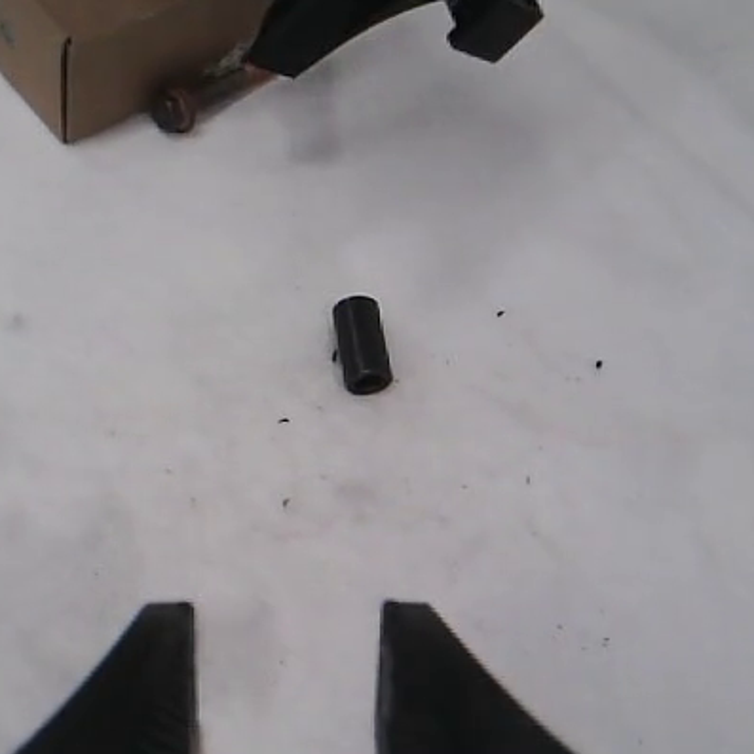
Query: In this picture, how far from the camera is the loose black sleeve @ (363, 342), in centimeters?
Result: I'd say 34.0 cm.
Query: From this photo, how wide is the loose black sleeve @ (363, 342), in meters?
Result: It's about 0.018 m across.
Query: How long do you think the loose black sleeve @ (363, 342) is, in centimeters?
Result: It comes to about 3.7 cm.
